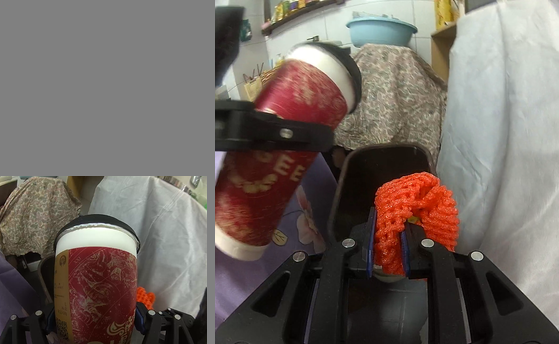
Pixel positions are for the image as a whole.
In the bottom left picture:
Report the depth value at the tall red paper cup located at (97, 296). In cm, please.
Close to 6 cm.
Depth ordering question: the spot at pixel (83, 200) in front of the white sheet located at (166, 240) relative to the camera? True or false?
false
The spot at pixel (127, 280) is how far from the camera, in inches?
The depth is 3 in.
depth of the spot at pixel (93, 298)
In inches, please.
Depth: 2 in.
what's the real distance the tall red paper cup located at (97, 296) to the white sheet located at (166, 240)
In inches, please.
My estimate is 9 in.
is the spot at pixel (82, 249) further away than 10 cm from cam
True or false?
false
